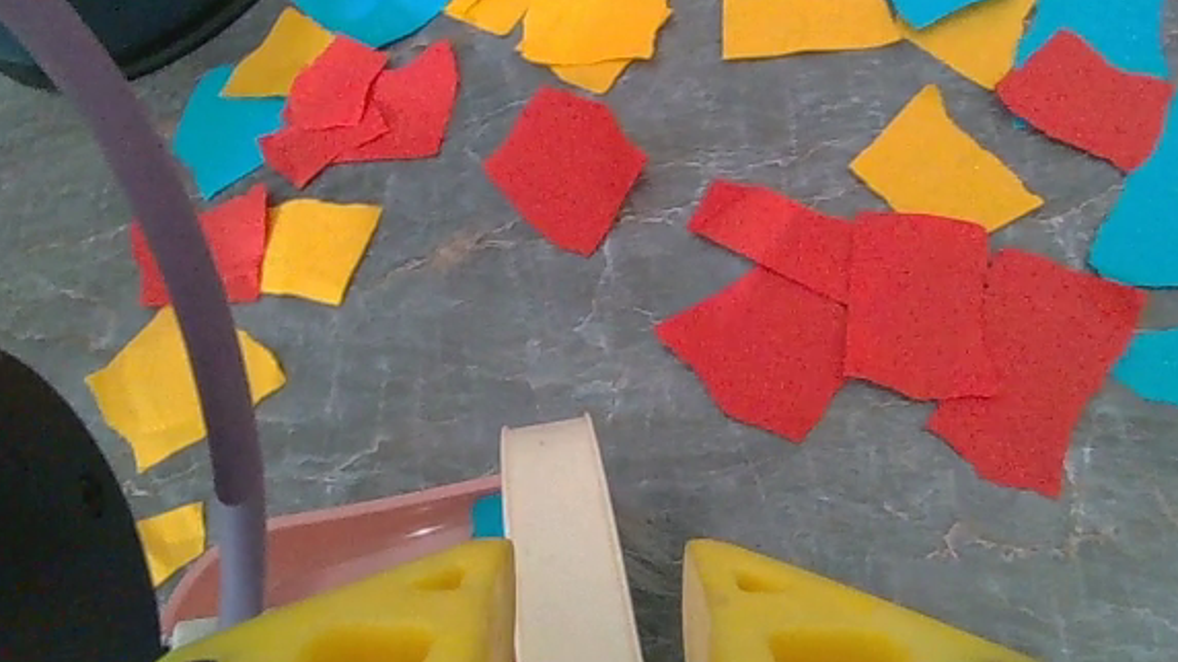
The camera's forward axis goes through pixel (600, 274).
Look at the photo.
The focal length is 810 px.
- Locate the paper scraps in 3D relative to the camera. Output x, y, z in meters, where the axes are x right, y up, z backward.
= (0.094, -0.008, -0.251)
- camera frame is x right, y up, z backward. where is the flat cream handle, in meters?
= (-0.008, -0.052, -0.162)
